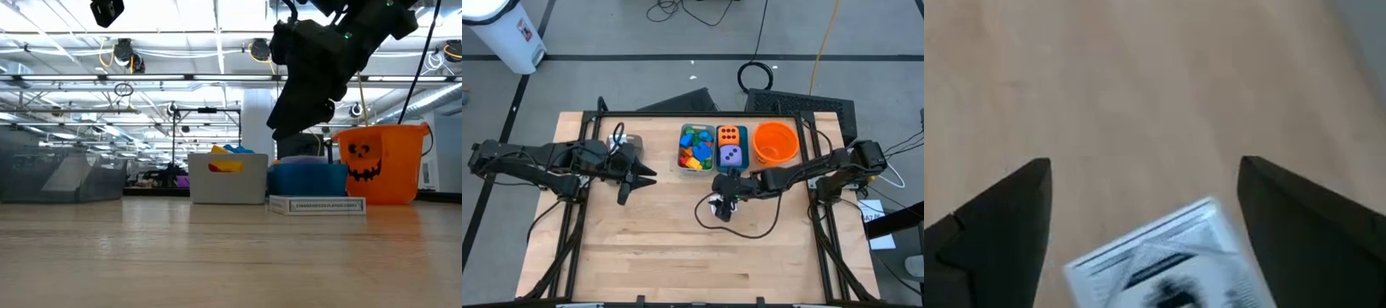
Q1. Work out how the tool tip must move in its own frame to touch the packet near (1176, 282). Measure in metres.
A1. 0.017 to the right, 0.068 down, 0.037 forward

